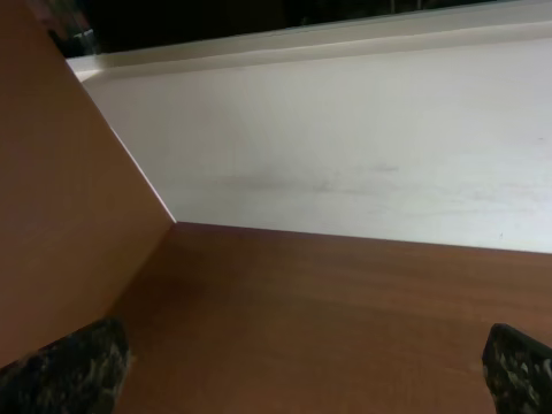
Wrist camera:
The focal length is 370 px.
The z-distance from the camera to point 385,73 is 485 millimetres.
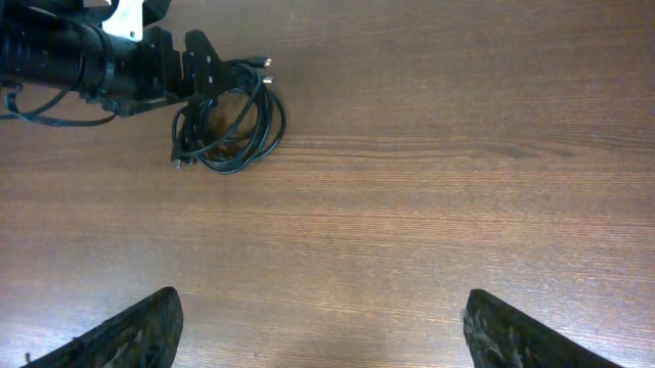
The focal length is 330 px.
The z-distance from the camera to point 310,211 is 407 millimetres.
